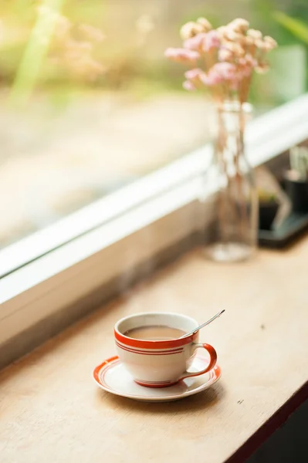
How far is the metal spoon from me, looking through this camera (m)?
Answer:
1.34 m
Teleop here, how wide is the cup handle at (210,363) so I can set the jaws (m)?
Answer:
0.03 m
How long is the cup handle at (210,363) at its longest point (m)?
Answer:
0.05 m
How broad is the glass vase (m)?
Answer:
0.07 m
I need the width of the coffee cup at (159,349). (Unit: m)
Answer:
0.08 m
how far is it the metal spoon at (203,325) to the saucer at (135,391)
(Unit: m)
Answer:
0.11 m
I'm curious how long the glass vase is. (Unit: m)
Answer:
0.24 m
